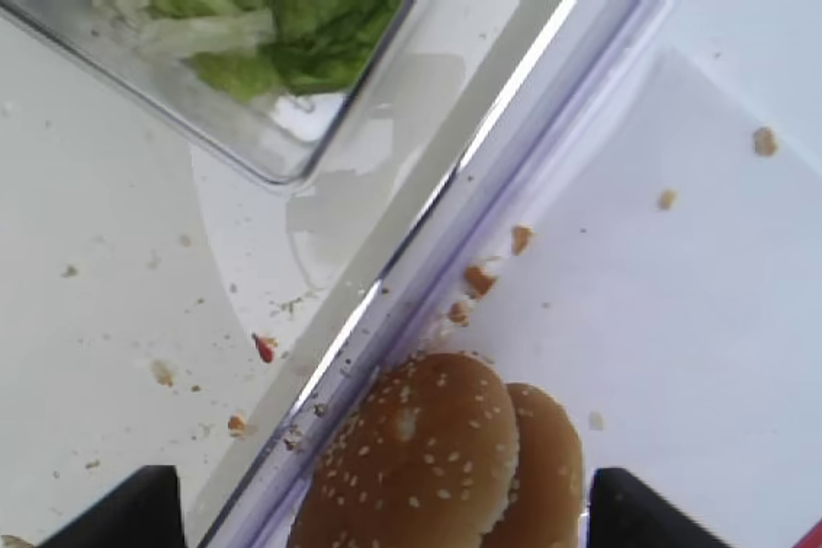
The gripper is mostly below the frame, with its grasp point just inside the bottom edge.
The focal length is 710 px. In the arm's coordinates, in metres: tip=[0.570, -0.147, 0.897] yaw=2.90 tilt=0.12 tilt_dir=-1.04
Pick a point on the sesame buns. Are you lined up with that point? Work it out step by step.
Sesame buns: pixel (433, 510)
Where the gripper would land: (407, 363)
Error right in the picture: about 0.009 m
Error up in the picture: about -0.019 m
Picture right, in the arm's axes = (cos(yaw), sin(yaw)) = (cos(2.90), sin(2.90)) = (-0.971, 0.239)
Picture up, in the arm's axes = (-sin(yaw), cos(yaw)) = (-0.239, -0.971)
Move = error right * picture right + error up * picture up = 0.009 * (-0.971, 0.239) + (-0.019) * (-0.239, -0.971) = (-0.004, 0.021) m
New position = tip + move = (0.570, -0.147) + (-0.004, 0.021) = (0.566, -0.126) m
Length of the move = sqrt((-0.004)^2 + 0.021^2) = 0.021 m
Lined up (within 0.02 m)? 0.021 >= 0.02, so no
